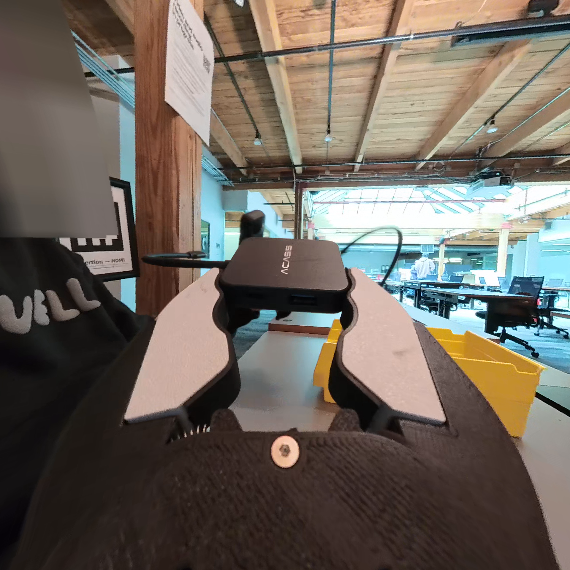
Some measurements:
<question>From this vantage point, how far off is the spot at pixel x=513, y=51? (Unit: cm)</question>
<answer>243.1 cm.</answer>
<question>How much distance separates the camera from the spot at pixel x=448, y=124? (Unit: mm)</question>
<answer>3701 mm.</answer>
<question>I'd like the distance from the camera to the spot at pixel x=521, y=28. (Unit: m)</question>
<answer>2.025 m.</answer>
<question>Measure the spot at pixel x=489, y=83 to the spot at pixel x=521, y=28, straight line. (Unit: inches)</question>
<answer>33.6 in.</answer>
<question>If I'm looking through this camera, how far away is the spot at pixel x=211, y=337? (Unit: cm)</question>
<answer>8.2 cm.</answer>
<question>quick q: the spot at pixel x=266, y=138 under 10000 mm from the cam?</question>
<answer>Yep.</answer>
